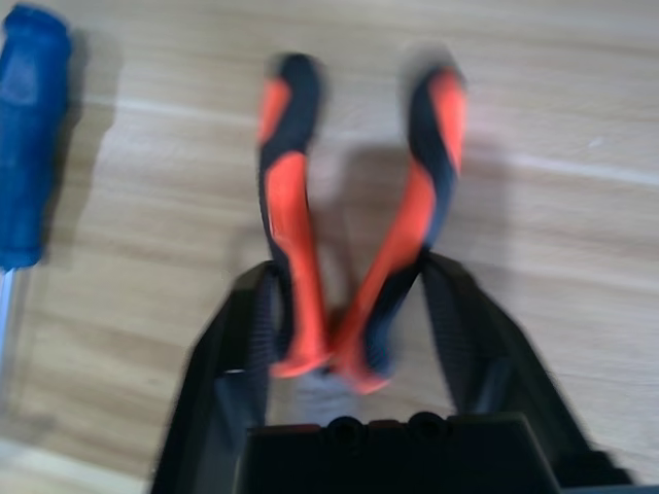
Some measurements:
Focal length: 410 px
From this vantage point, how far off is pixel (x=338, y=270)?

14.5 cm

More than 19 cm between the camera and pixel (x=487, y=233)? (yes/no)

no

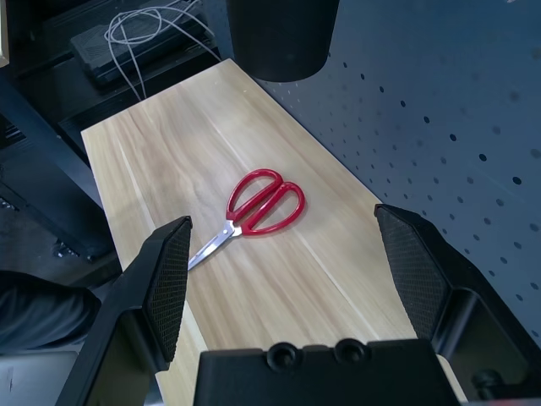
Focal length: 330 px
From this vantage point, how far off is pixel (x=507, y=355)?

6.8 cm

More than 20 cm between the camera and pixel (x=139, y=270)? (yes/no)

no

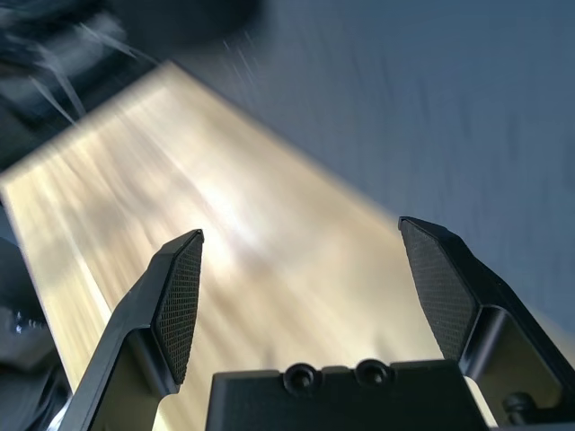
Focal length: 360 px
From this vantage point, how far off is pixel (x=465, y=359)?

8.8 cm

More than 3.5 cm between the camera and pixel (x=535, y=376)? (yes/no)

yes

